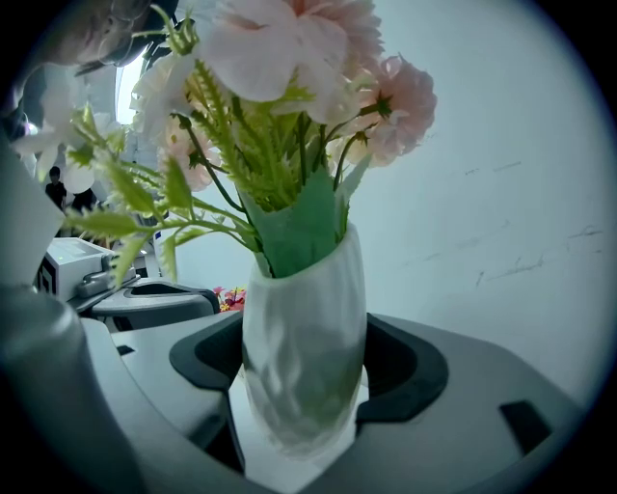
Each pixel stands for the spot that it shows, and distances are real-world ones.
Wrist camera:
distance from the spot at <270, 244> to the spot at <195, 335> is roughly 1.9 in
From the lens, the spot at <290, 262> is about 2.4 in away.
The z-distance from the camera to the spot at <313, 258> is 2.5 in.
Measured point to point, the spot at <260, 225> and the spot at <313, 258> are 1.0 in apart.
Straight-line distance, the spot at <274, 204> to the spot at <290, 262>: 1.0 in.
